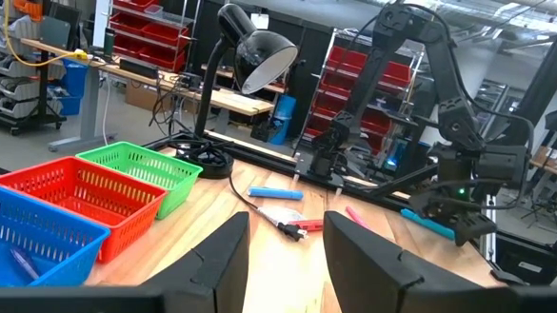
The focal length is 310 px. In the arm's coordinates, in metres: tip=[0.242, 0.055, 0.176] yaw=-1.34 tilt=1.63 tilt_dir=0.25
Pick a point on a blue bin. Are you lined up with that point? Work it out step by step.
Blue bin: at (3, 220)
Spot straight below the gripper: below the picture
Offset right in the picture ≈ -0.244 m
Offset up in the picture ≈ 0.189 m
Picture right, in the arm's axes = (cos(yaw), sin(yaw)) = (cos(-1.34), sin(-1.34)) = (0.229, -0.973)
Picture up, in the arm's axes = (-sin(yaw), cos(yaw)) = (0.973, 0.229)
Move = offset right × picture right + offset up × picture up = -0.244 × (0.229, -0.973) + 0.189 × (0.973, 0.229) = (0.128, 0.281) m
Goal = tip + move = (0.242, 0.055) + (0.128, 0.281) = (0.370, 0.336) m
Distance to move = √(0.128² + 0.281²) = 0.309 m
Lined up (within 0.02 m)? 0.309 ≥ 0.02, so no
